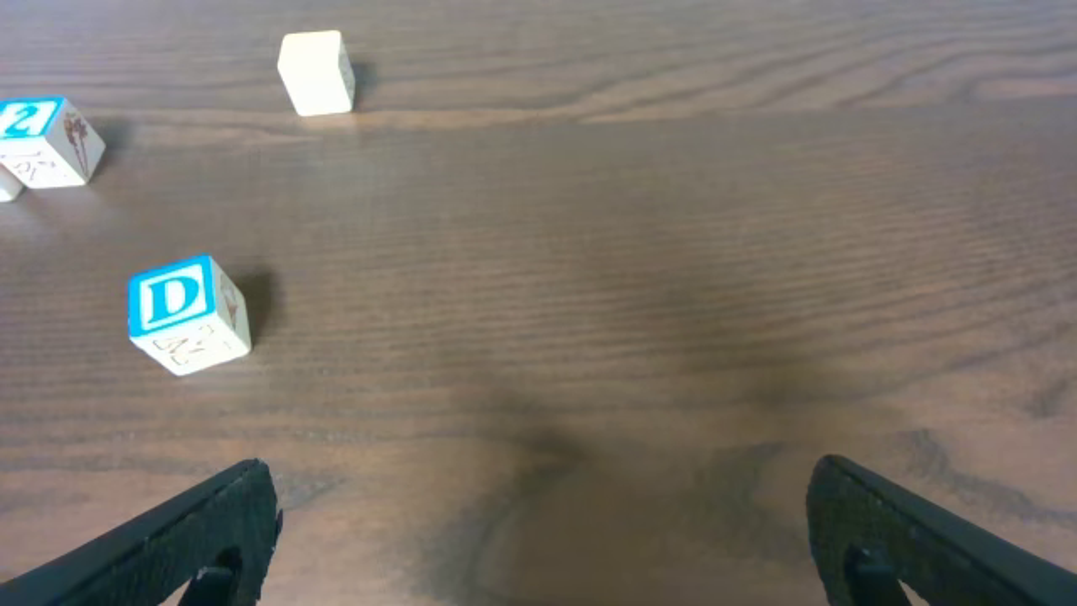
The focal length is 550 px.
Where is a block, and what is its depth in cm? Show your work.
Location: (189, 329)
Endpoints: (169, 264), (204, 368)
Size in pixels = √((204 - 169)² + (368 - 264)²) = 110 px
Actual size ≈ 4.1 cm
Distance from the camera = focal length × actual size / size in pixels = 550 × 4.1 / 110 = 20.5 cm
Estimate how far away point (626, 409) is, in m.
0.204
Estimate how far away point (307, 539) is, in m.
0.180
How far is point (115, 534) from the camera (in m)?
0.069
